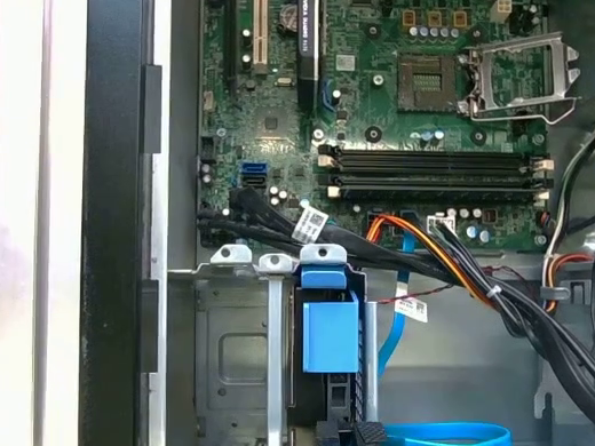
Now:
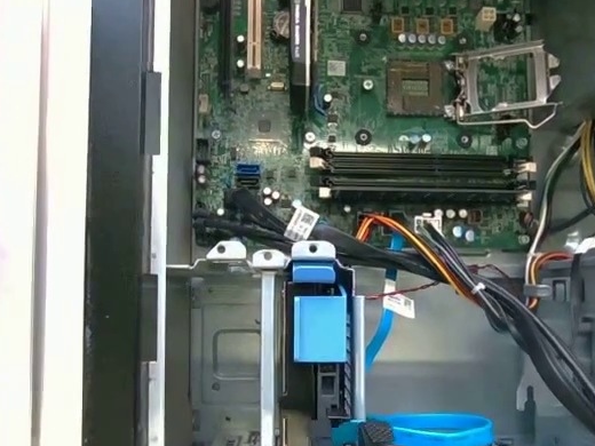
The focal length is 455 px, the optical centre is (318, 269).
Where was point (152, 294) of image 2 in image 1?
[153, 300]
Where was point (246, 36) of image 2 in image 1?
[252, 30]
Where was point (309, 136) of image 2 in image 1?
[317, 134]
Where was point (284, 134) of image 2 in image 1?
[291, 131]
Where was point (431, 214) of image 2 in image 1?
[444, 214]
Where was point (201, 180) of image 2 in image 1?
[206, 179]
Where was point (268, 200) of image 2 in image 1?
[275, 200]
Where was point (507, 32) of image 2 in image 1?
[523, 24]
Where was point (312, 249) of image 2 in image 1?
[322, 253]
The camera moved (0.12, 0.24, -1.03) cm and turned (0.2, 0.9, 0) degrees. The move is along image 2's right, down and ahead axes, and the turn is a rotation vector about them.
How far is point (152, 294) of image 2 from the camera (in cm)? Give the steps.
In image 1: (153, 300)
Lens distortion: small
With the camera's turn undone = (153, 300) rotated by (-0.2, -0.9, 0) degrees = (145, 302)
Disparity in y = 302 - 294 = 8 px, too small to triangulate
Estimated depth ≈ 16.5 cm
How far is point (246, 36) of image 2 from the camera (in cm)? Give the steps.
In image 1: (252, 30)
Lens distortion: small
With the camera's turn undone = (252, 30) rotated by (-0.2, -0.9, 0) degrees = (245, 31)
Disparity in y = 31 - 36 = -5 px, too small to triangulate
Estimated depth ≈ 31.9 cm
